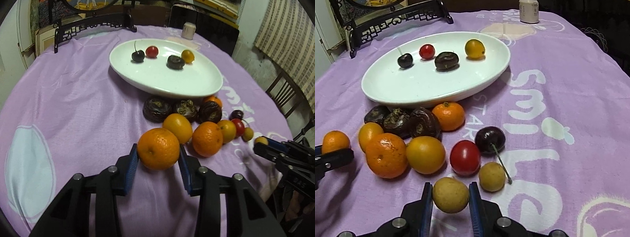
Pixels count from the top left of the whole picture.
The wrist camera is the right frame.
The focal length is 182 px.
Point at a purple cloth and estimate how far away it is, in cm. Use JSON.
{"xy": [587, 114], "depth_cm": 18.6}
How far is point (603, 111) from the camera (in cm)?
18.2
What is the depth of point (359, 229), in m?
0.146
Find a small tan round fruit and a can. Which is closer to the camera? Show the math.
Small tan round fruit: pixel (450, 194), depth ≈ 10.6 cm
Can: pixel (529, 10), depth ≈ 42.0 cm
Compare the depths: 10.6 < 42.0
Closer to the camera: small tan round fruit
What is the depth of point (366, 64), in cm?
41.5
